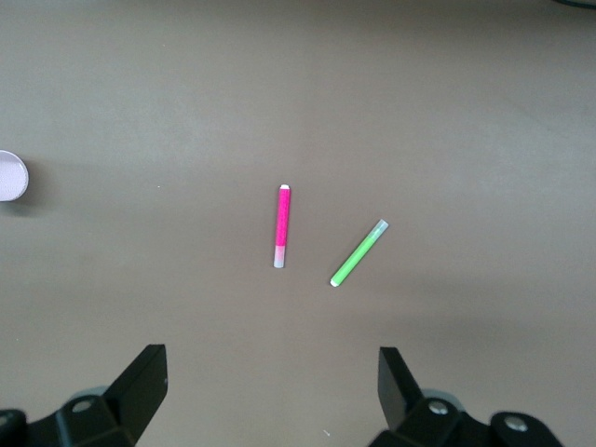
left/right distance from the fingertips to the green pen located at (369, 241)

I'd say 12.5 centimetres to the right.

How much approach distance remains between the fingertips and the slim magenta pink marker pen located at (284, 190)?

Still 42.0 centimetres.

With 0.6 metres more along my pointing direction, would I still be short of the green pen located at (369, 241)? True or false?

false

